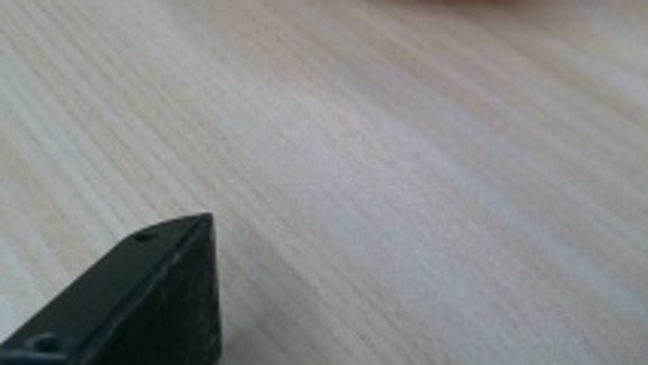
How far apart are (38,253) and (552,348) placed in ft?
0.280

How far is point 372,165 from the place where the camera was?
11.8 cm

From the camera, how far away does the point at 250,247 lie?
0.113 m

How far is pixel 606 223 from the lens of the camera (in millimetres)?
108

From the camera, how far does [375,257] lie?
109 millimetres

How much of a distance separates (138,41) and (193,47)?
0.011 meters

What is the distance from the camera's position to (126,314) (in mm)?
68

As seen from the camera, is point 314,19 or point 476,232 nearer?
point 476,232

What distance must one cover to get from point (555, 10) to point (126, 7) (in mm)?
89

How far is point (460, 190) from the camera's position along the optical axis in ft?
0.374

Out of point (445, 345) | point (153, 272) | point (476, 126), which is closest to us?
point (153, 272)

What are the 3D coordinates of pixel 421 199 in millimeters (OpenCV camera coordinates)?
(17, 3, 114)

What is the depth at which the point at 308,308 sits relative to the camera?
0.348ft

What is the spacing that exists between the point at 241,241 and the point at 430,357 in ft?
0.121

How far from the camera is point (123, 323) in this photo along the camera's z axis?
0.067m

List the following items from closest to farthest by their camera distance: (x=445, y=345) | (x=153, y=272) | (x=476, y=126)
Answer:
(x=153, y=272) < (x=445, y=345) < (x=476, y=126)

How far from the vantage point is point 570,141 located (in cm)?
11.7

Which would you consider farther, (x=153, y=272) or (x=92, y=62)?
(x=92, y=62)

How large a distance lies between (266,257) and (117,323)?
0.152ft

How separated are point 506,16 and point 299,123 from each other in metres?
0.049

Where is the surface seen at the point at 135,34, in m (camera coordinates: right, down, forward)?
(-0.037, -0.030, 0.140)

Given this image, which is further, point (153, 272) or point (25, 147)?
point (25, 147)

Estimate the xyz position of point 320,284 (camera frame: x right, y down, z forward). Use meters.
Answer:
(0.000, 0.017, 0.108)
